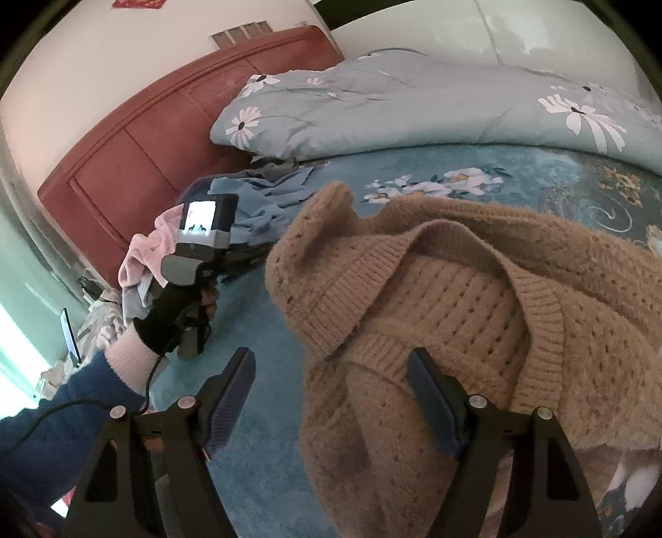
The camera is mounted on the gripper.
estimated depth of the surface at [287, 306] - 14.1 centimetres
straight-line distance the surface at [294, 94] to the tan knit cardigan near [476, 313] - 87.4 centimetres
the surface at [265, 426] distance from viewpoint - 20.1 centimetres
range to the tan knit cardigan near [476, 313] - 11.5 centimetres
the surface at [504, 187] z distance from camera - 25.3 centimetres
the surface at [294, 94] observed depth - 67.3 centimetres
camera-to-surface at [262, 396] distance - 22.6 centimetres
